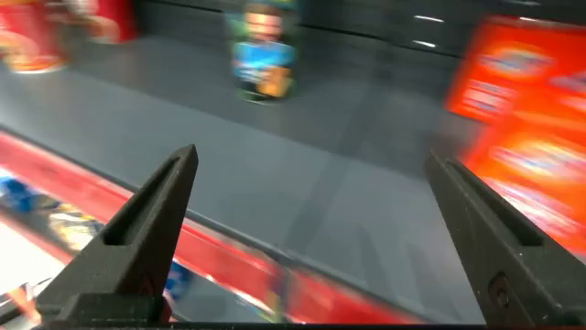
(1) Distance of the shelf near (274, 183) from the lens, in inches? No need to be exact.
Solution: 11 in
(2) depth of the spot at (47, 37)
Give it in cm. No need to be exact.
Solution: 41 cm
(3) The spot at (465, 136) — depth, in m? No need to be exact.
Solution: 0.34 m
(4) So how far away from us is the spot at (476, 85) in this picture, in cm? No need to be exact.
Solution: 36 cm
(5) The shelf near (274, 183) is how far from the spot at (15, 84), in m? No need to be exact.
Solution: 0.42 m
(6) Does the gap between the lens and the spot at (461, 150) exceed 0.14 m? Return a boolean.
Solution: true
